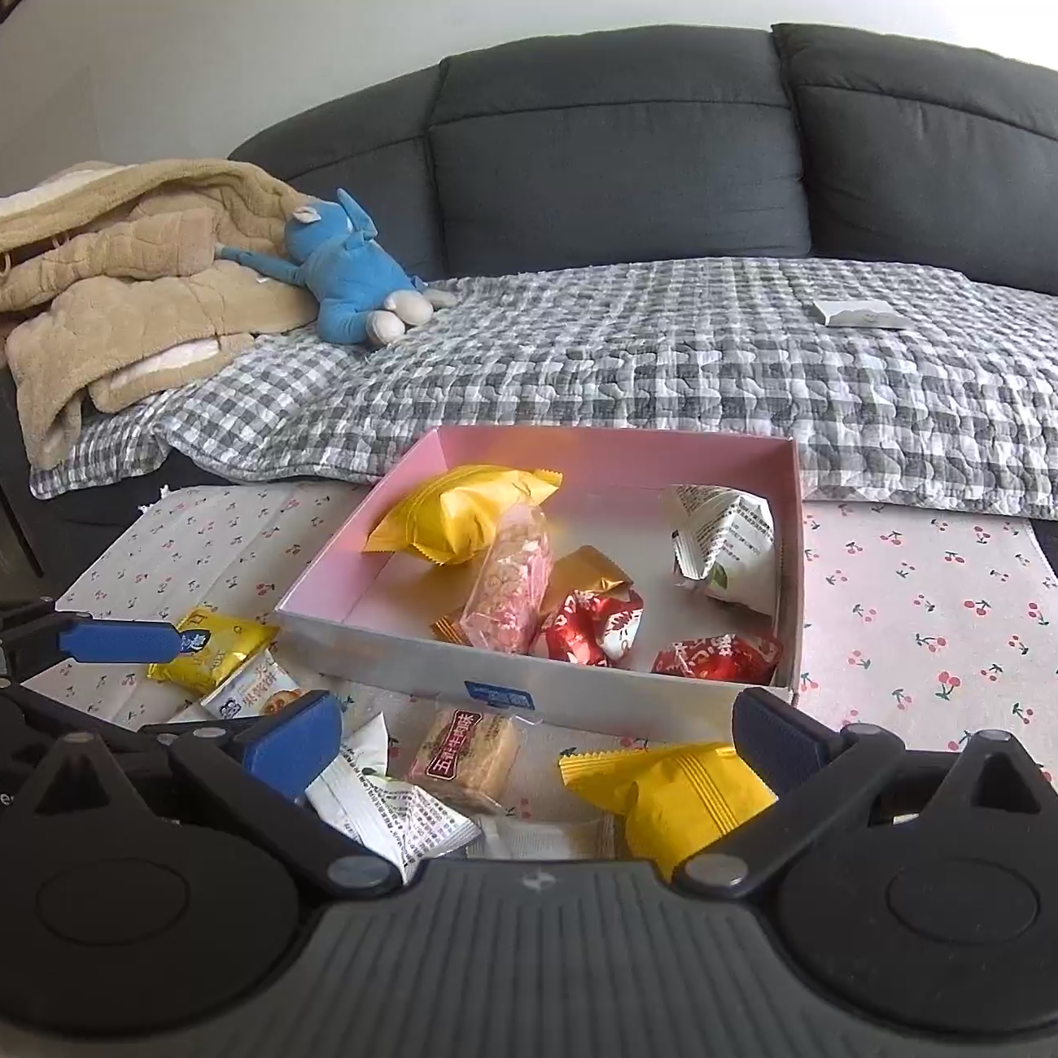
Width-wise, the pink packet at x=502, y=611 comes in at 32 mm.
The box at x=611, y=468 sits 402 mm from the camera.
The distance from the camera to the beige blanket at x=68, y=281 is 668 mm.
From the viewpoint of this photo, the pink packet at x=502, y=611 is 266 mm away.
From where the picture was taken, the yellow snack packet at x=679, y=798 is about 186 mm away.
